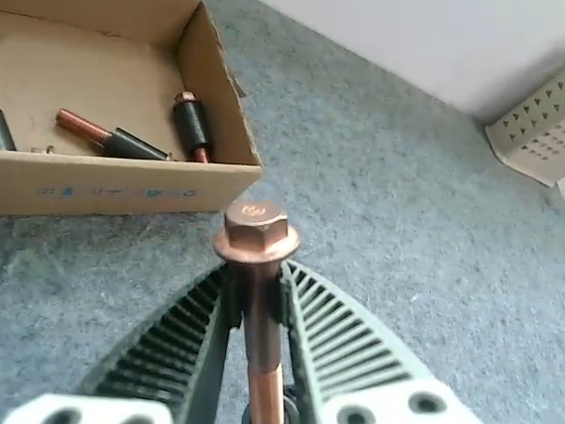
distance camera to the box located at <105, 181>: 216 mm
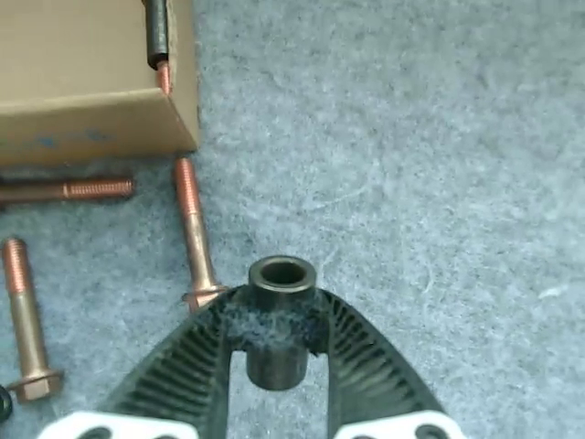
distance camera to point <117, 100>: 156 mm
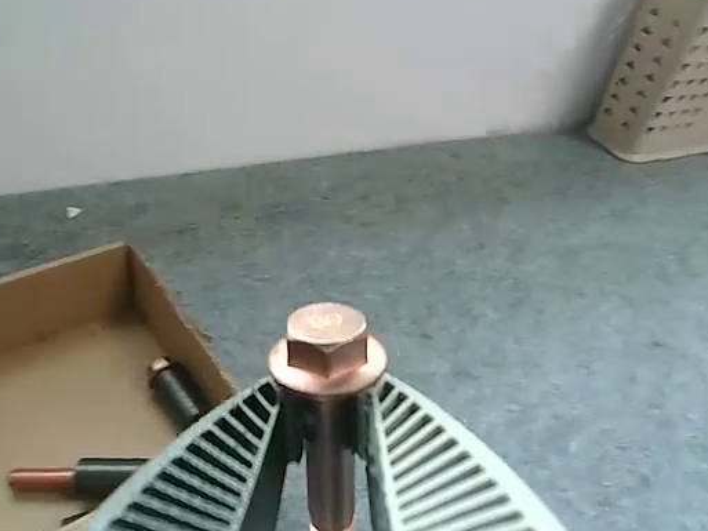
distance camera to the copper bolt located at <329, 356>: 106 mm
